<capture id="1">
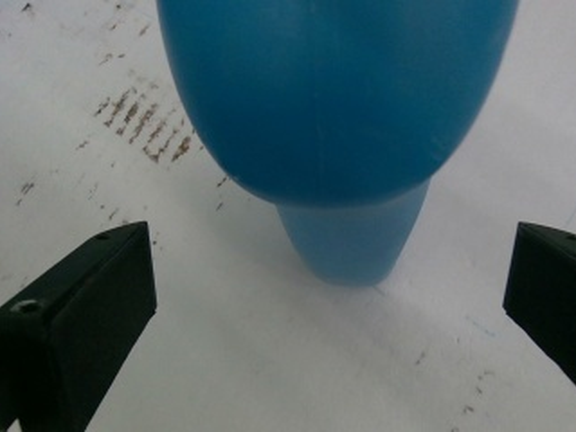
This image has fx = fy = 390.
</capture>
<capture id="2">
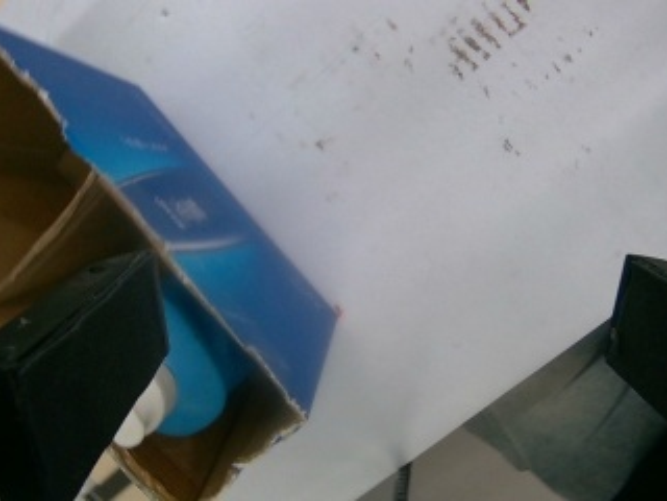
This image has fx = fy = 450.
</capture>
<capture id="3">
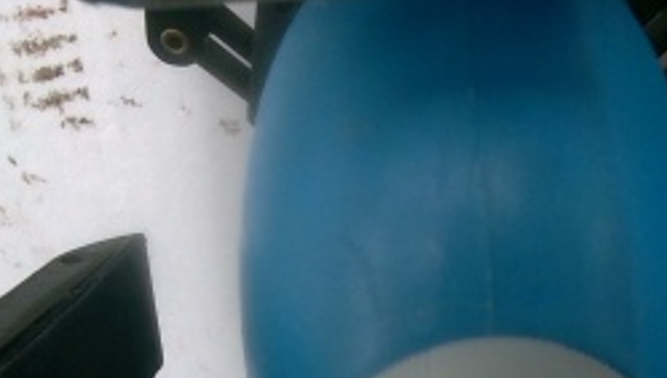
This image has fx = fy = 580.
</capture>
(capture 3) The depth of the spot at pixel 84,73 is 25.5 cm.
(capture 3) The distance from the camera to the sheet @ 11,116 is 26.6 cm.
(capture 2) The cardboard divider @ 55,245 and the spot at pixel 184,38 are 20.6 cm apart.
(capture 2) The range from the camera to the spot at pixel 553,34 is 32.9 cm.
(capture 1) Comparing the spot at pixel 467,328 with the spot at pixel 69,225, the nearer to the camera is the spot at pixel 467,328.
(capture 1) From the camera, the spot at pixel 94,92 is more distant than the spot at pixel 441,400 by 8.2 cm.
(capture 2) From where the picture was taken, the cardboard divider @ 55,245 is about 22.4 cm away.
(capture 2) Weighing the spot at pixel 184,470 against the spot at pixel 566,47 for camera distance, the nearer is the spot at pixel 184,470.
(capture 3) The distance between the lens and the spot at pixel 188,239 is 26.8 cm.
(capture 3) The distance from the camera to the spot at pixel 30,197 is 27.5 cm.
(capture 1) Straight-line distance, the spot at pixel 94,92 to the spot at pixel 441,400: 26.5 cm.
